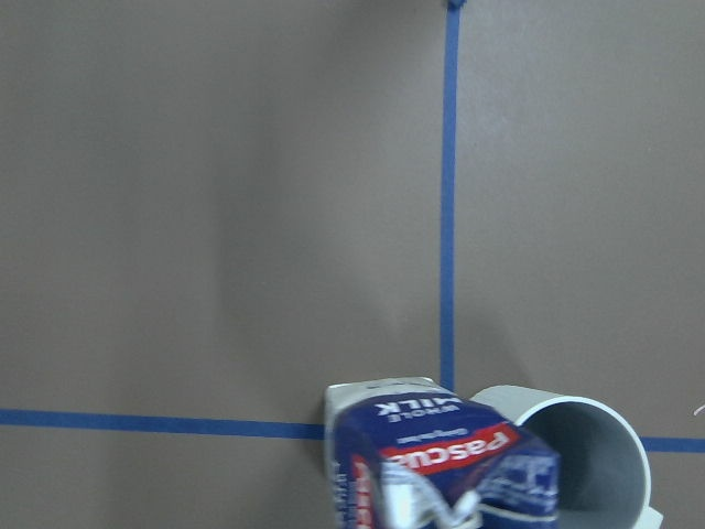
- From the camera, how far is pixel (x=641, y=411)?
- 38.6 centimeters
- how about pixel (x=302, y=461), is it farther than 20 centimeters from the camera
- yes
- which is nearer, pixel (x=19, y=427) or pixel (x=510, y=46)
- pixel (x=19, y=427)
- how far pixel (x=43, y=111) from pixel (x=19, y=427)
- 22.3 centimeters
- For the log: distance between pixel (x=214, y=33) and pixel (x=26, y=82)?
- 14.2 centimeters
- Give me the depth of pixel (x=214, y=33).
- 39.4 centimeters
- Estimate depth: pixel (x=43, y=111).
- 37.4 centimeters
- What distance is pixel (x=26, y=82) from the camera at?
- 37.6 centimeters
